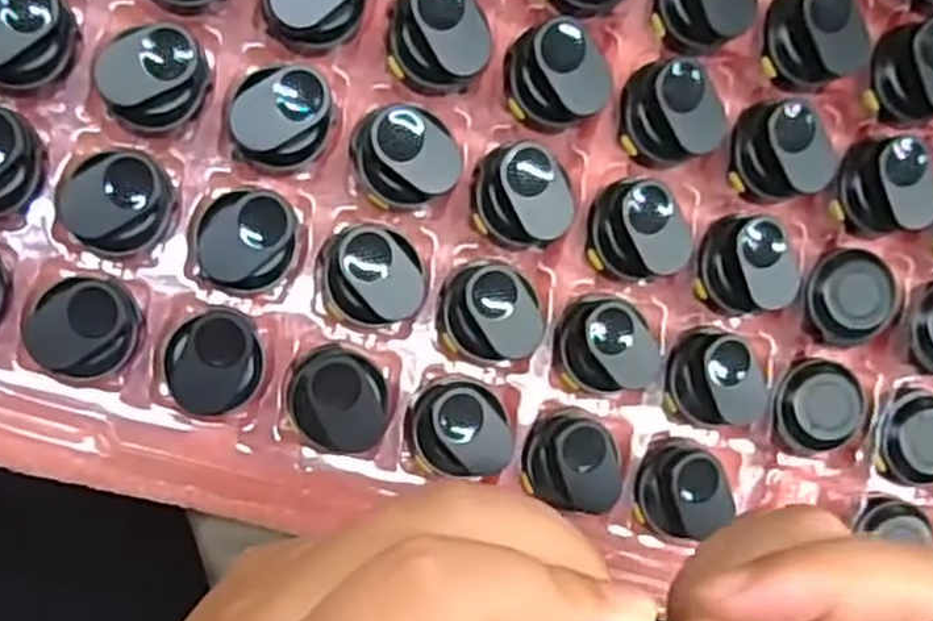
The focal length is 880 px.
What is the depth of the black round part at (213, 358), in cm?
24.9
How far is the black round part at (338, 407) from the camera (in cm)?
25.1
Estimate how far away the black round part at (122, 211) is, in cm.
24.4
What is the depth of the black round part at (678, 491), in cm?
26.8
